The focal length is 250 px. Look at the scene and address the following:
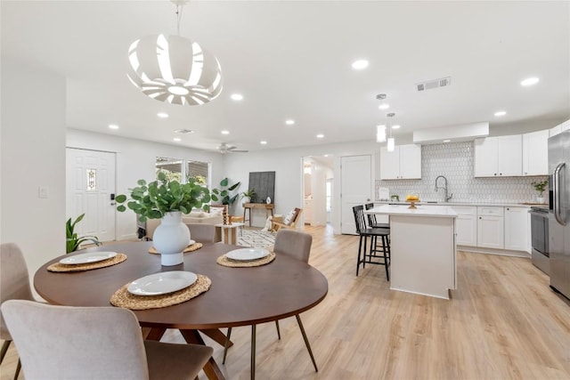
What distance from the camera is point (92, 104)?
3805 mm

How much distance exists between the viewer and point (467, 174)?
5305 millimetres

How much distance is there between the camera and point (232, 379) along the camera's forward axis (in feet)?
5.31

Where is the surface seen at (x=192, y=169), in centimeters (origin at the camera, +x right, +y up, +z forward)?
(-295, 65, 812)

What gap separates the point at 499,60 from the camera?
2.50m

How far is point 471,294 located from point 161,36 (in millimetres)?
3750

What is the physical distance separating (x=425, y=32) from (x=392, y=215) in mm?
1867

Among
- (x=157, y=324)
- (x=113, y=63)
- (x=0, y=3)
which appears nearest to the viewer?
(x=157, y=324)

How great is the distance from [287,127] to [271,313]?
4.63 meters

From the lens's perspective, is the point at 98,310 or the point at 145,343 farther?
the point at 145,343

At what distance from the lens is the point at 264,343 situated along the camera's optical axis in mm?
2008

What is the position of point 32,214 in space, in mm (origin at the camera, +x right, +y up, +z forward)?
(-2588, -256, 2605)

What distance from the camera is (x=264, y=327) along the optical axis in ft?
7.30

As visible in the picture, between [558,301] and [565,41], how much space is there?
100 inches

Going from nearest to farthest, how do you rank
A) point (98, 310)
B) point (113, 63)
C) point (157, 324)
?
point (98, 310), point (157, 324), point (113, 63)

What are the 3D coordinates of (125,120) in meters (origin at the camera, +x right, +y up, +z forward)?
(-2.94, 1.28, 4.68)

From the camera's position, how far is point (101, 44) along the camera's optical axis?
223 centimetres

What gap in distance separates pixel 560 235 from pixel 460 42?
2413mm

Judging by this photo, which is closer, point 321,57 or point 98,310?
point 98,310

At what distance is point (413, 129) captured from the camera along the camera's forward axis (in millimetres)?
5297

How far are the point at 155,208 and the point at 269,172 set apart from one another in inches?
260

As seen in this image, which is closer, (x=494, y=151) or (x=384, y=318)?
(x=384, y=318)

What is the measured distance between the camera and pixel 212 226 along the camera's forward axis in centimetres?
238
